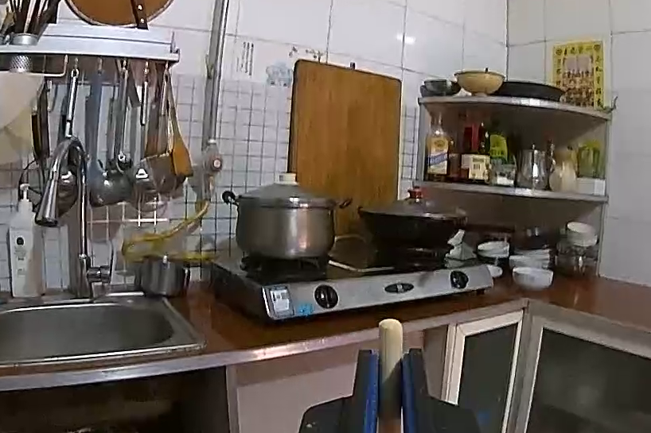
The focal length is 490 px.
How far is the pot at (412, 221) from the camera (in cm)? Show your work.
Actual size: about 29.3 cm
Edge pixels: (362, 219), (466, 217)
Size in the image = sqrt((466 - 362)^2 + (219 - 217)^2) = 104 px
Distance = focal length * actual size / size in the image = 490 * 29.3 / 104 = 138.0 cm
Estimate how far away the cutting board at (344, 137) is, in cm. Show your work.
Actual size: about 56.2 cm
Edge pixels: (339, 234), (348, 69)
Size in the image = sqrt((348 - 339)^2 + (234 - 69)^2) = 165 px
Distance = focal length * actual size / size in the image = 490 * 56.2 / 165 = 166.9 cm
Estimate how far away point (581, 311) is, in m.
1.286
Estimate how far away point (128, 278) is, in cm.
119.4
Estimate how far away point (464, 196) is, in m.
1.950
